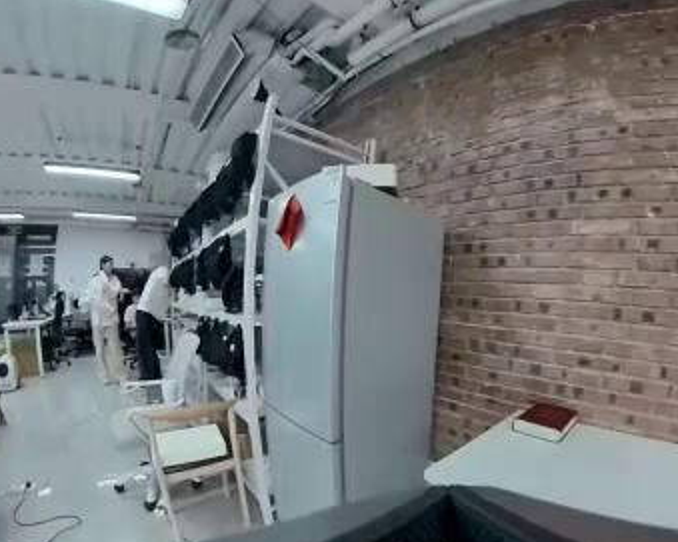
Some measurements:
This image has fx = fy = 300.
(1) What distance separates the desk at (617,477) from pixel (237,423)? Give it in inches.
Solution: about 58.7 in
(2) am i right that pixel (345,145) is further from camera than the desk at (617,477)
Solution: yes
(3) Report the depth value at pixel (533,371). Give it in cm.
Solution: about 89.3 cm
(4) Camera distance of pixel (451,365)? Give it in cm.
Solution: about 119.8 cm
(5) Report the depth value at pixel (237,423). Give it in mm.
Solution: about 1337 mm
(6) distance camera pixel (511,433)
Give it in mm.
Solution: about 710 mm
